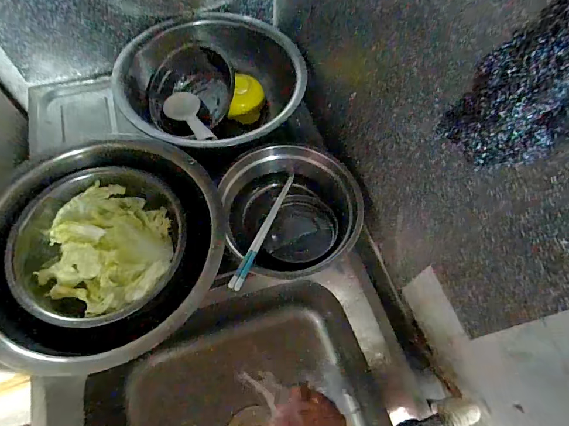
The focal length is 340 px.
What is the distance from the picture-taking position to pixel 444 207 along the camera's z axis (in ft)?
1.223

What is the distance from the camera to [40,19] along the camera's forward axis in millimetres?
611

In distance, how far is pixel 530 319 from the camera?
0.292m

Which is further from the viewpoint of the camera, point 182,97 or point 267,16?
point 267,16

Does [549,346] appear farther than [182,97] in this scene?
No

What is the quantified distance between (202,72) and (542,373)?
2.208 feet

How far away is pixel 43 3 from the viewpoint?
59.3 centimetres

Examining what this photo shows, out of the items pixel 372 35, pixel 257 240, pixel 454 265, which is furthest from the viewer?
pixel 372 35

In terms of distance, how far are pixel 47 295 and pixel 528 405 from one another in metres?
0.581

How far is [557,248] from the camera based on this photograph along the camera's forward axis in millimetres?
255

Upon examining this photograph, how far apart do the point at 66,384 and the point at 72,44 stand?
23.76 inches

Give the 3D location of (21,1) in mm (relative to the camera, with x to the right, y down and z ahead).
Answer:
(-448, -360, 582)

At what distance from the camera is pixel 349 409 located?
596 millimetres

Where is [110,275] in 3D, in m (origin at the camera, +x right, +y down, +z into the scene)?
(-0.246, 0.089, 0.485)

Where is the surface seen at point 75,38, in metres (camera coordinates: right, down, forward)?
(-0.401, -0.334, 0.654)

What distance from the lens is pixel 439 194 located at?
1.232 ft

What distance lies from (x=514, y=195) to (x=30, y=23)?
79.5 centimetres

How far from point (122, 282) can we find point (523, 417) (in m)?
0.496

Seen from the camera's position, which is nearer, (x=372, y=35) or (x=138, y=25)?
(x=372, y=35)

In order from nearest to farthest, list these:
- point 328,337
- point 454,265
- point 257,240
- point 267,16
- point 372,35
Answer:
point 454,265 < point 257,240 < point 372,35 < point 328,337 < point 267,16

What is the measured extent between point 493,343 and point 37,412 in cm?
55.4

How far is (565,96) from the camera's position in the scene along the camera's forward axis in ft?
0.733

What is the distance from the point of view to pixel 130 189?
1.798 ft
